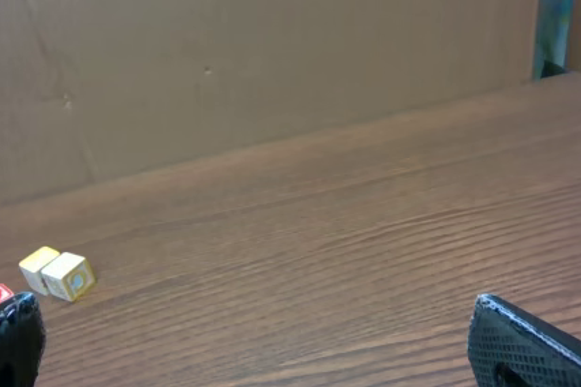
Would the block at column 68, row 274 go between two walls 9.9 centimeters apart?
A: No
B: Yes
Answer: B
